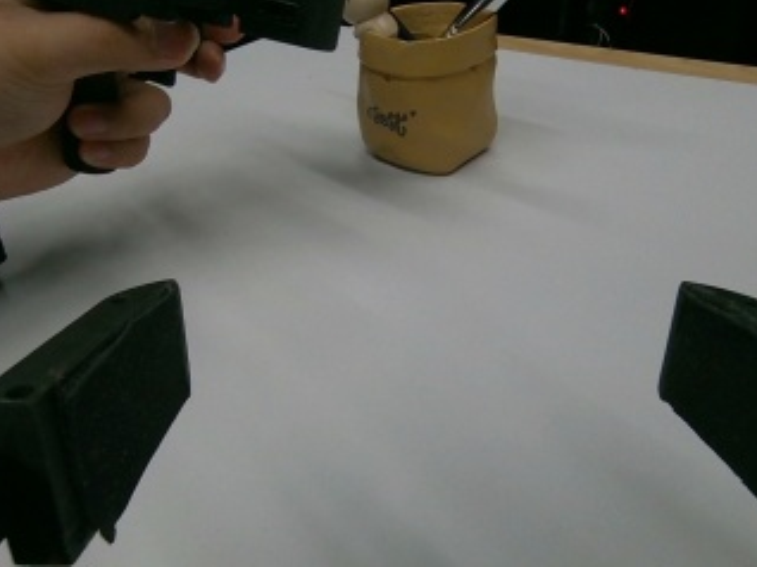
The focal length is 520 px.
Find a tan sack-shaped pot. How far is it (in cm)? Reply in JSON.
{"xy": [424, 82], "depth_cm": 27.1}
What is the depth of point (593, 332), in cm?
19.8
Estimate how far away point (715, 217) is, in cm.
24.3
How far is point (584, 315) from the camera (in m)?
0.205
